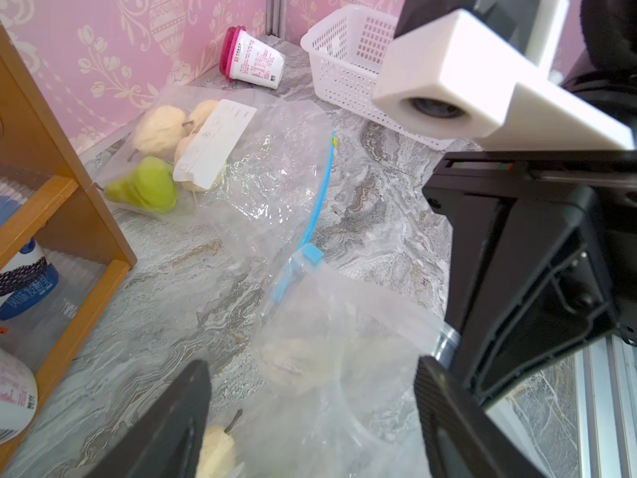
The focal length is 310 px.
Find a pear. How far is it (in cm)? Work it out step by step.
Pixel: (146, 187)
Edges: (137, 206), (150, 156)
Span in the image = sqrt((150 - 137)^2 + (206 - 156)^2) = 52 px
True span ≈ 6.1 cm
Depth = focal length * true span / span in the image = 310 * 6.1 / 52 = 36.4 cm
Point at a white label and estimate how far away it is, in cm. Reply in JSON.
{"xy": [201, 162], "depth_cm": 36.0}
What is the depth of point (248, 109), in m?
0.426
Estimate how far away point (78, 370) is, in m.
0.311
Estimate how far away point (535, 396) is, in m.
0.351
